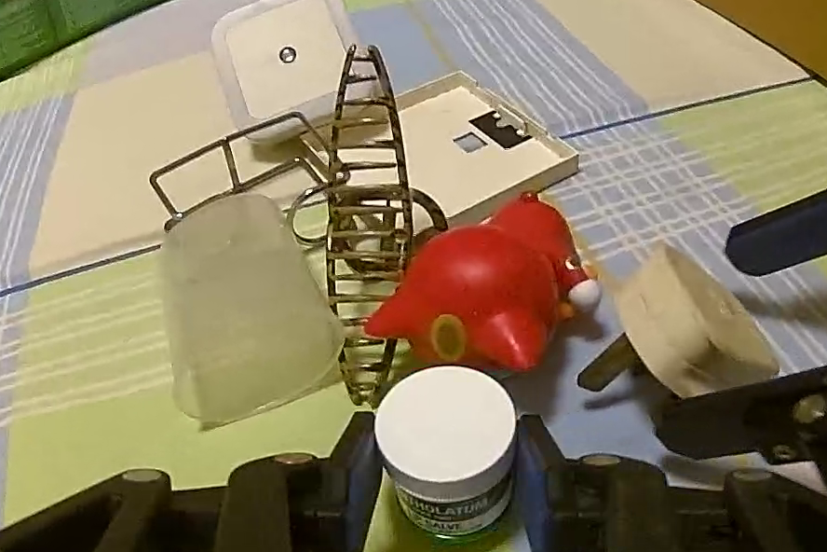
> teleop here, will the red toy fit between the pads at 9.9 cm open? (Y/N)
Y.
> Who is nearer to the camera, the small white-lidded jar or the red toy?
The small white-lidded jar.
